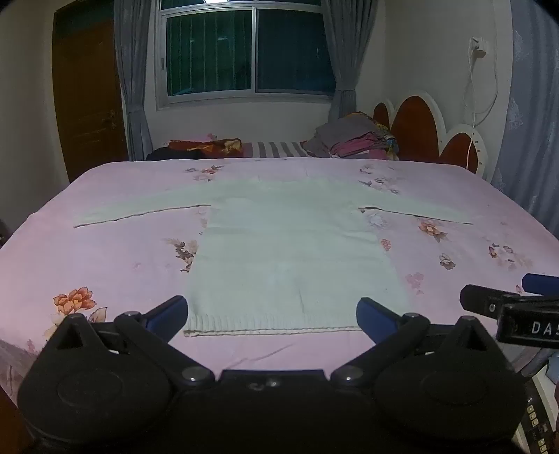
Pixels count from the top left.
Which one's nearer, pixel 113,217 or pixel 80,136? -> Pixel 113,217
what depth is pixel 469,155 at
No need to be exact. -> Roughly 1.0 m
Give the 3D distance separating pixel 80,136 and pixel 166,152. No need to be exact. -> Roughly 1.3 m
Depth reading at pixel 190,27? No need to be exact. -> Roughly 1.5 m
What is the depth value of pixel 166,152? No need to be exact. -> Roughly 1.3 m
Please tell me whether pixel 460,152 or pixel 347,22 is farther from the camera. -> Pixel 347,22
